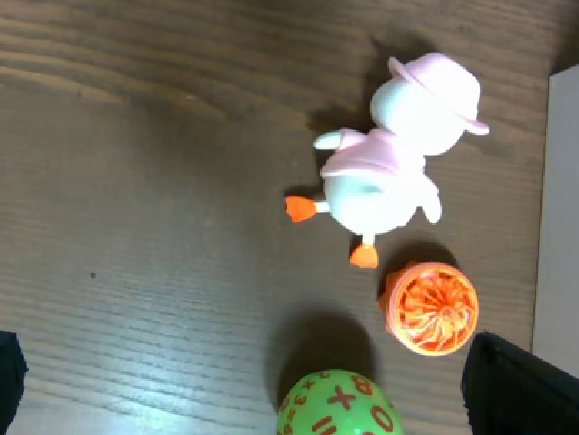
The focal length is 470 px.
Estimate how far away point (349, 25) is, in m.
0.290
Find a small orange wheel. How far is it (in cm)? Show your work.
Pixel: (429, 301)
Edges: (380, 309), (478, 309)
Apparent size = 478 − 380 = 98 px
Real size ≈ 5.4 cm
Distance from the camera = focal length × real size / apparent size = 470 × 5.4 / 98 = 25.9 cm
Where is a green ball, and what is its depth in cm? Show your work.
Pixel: (338, 414)
Edges: (280, 410), (395, 410)
Apparent size = 395 − 280 = 115 px
Real size ≈ 5.7 cm
Distance from the camera = focal length × real size / apparent size = 470 × 5.7 / 115 = 23.3 cm
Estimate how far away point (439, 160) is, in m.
0.288
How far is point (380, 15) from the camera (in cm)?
29.1
